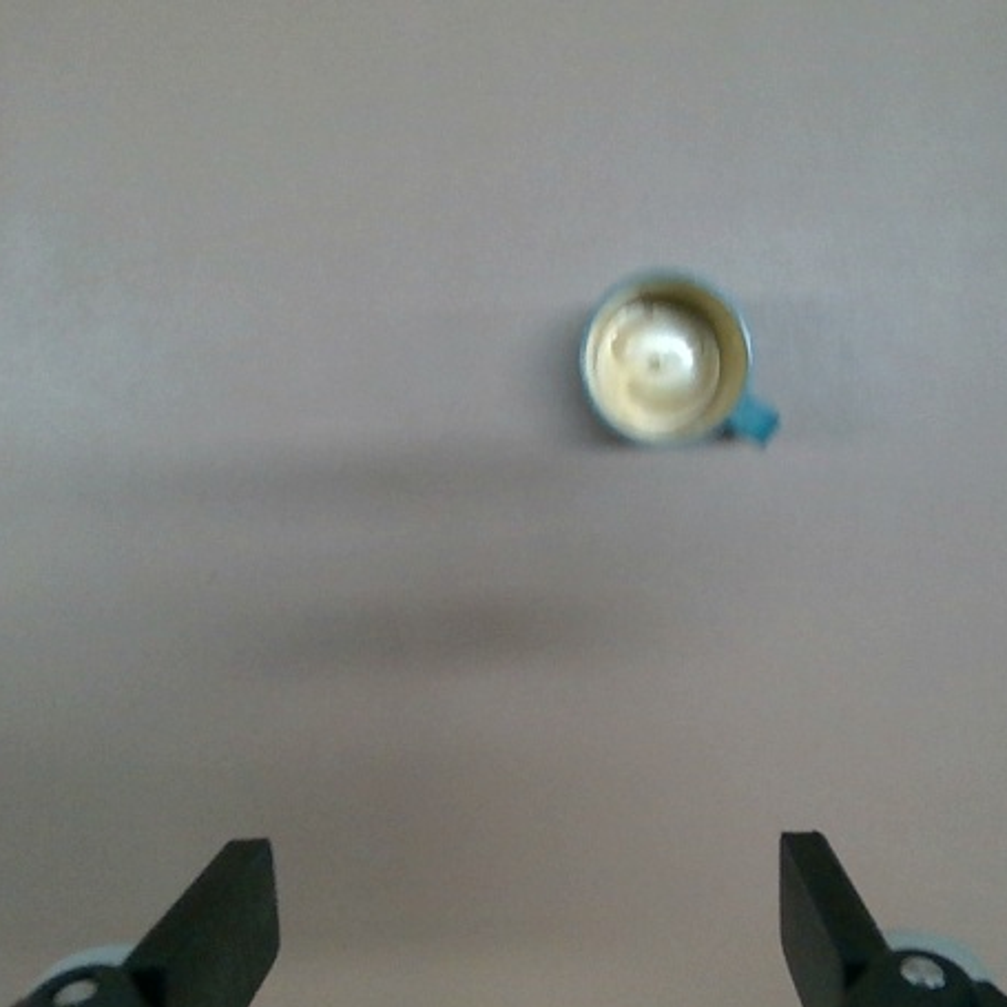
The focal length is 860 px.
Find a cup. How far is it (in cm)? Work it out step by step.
Position in the image: (667, 355)
Edges: (678, 444), (681, 274)
Size in pixels = √((681 - 678)² + (444 - 274)²) = 170 px
Actual size ≈ 9.7 cm
Depth = focal length × actual size / size in pixels = 860 × 9.7 / 170 = 49.1 cm
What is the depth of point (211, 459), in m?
0.522
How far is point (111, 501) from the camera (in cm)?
52.9
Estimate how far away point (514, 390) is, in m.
0.507
